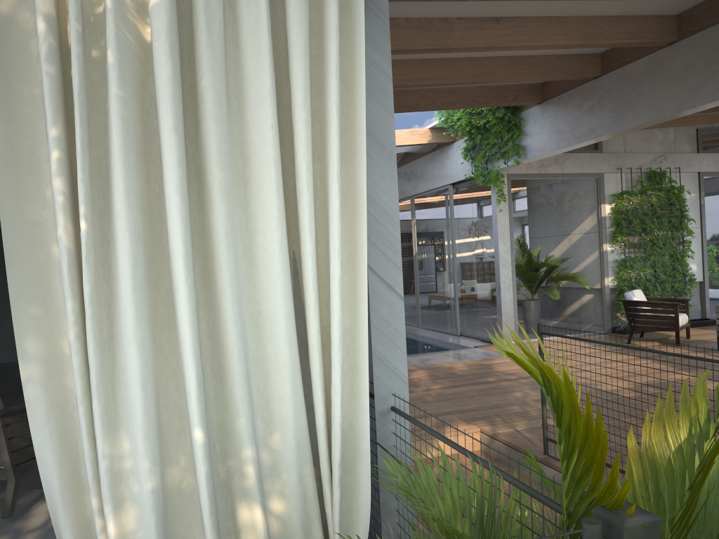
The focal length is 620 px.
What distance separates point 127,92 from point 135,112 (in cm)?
6

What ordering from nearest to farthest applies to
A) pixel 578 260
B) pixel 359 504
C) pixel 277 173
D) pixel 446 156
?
pixel 277 173 → pixel 359 504 → pixel 578 260 → pixel 446 156

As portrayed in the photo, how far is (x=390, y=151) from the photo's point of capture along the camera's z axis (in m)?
2.34

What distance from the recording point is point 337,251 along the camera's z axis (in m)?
2.10

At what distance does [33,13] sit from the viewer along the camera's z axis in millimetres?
1894

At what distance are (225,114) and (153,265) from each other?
21.0 inches

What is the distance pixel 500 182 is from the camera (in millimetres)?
9370

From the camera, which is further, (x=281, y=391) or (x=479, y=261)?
(x=479, y=261)

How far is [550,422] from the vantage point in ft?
16.7

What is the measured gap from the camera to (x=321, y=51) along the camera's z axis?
7.03 feet

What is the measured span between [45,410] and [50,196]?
2.16ft

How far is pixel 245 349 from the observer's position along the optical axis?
203 cm

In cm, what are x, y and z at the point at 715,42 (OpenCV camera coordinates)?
(328, -209, 572)

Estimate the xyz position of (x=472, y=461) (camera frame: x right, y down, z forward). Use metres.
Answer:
(0.27, 0.46, 1.50)

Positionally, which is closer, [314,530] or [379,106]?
[314,530]

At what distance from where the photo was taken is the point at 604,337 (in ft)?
32.1

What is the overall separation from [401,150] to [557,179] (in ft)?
10.1

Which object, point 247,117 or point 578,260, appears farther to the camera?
point 578,260

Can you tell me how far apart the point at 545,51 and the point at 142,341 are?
6302 millimetres

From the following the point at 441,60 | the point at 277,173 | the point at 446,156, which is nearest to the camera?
the point at 277,173

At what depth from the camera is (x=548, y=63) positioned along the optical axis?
702 centimetres

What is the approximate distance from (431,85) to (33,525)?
17.5 ft

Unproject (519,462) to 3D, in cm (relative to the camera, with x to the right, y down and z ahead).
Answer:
(38, 46, 149)
